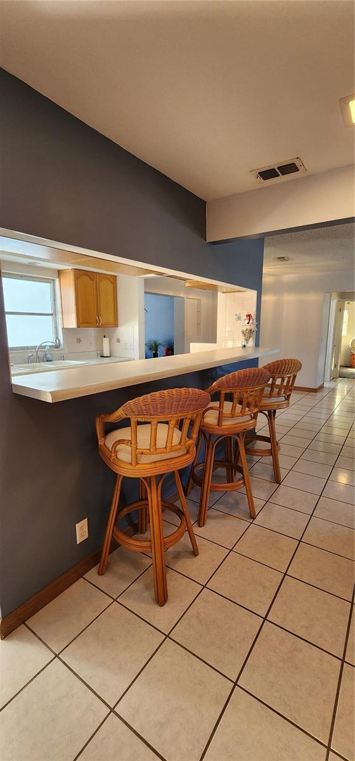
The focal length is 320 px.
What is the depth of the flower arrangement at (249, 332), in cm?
351.9
